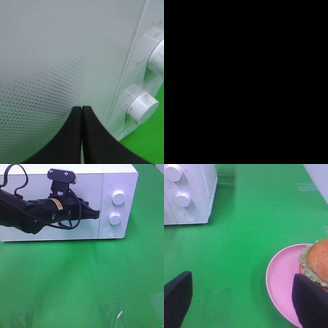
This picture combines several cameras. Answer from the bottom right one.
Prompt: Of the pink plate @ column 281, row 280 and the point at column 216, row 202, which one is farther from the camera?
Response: That's the point at column 216, row 202.

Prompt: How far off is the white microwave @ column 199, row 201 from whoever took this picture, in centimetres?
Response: The camera is 45.4 centimetres from the white microwave @ column 199, row 201.

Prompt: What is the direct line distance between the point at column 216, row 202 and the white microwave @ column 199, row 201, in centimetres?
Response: 15.0 centimetres or so.

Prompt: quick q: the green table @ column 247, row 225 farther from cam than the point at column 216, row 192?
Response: No.

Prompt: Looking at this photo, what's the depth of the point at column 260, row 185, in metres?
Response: About 0.660 metres from the camera.

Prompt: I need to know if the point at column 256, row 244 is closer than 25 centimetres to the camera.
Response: No.

